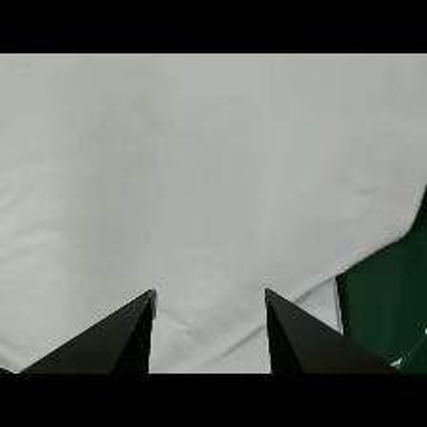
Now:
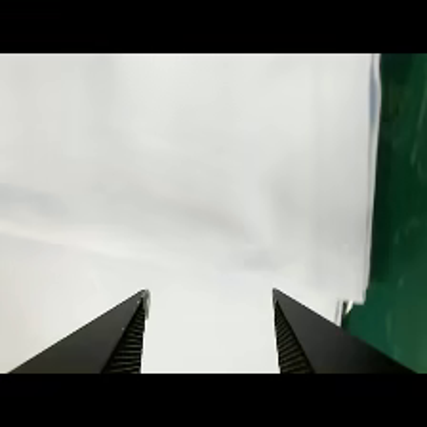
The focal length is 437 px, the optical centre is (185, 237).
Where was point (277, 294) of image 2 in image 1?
on the gripper
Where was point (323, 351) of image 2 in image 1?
on the gripper
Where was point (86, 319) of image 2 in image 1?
[190, 196]
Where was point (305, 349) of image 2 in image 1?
on the gripper
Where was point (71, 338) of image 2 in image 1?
on the gripper
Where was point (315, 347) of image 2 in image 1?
on the gripper
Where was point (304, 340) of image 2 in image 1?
on the gripper
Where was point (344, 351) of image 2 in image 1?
on the gripper
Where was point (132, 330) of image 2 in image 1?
on the gripper
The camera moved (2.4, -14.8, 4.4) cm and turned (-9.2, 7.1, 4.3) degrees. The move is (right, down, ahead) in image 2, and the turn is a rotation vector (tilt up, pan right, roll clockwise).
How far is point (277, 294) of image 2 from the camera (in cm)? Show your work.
In image 1: it moves with the camera, so can't triangulate
Depth by eye: about 16.0 cm
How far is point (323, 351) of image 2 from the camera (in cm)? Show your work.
In image 1: it moves with the camera, so can't triangulate
Depth by eye: about 11.4 cm
